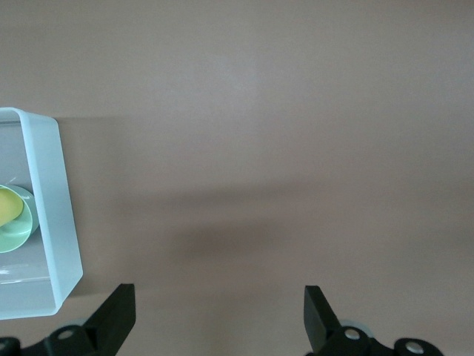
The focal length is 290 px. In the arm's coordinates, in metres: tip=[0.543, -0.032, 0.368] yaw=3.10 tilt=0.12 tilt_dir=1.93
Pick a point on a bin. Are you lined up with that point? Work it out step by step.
Bin: pixel (57, 208)
Going straight down, the gripper lands at: (223, 173)
Offset right in the image ≈ -0.284 m
Offset up in the image ≈ -0.043 m
Image right, in the arm's axes = (cos(yaw), sin(yaw)) = (cos(3.10), sin(3.10)) = (-0.999, 0.042)
Image up, in the arm's axes = (-sin(yaw), cos(yaw)) = (-0.042, -0.999)
Move = offset right × image right + offset up × image up = -0.284 × (-0.999, 0.042) + (-0.043) × (-0.042, -0.999) = (0.286, 0.031) m
Goal = tip + move = (0.543, -0.032) + (0.286, 0.031) = (0.829, -0.001) m
Length of the move = √(0.286² + 0.031²) = 0.288 m
Lined up (within 0.02 m)? 0.288 ≥ 0.02, so no
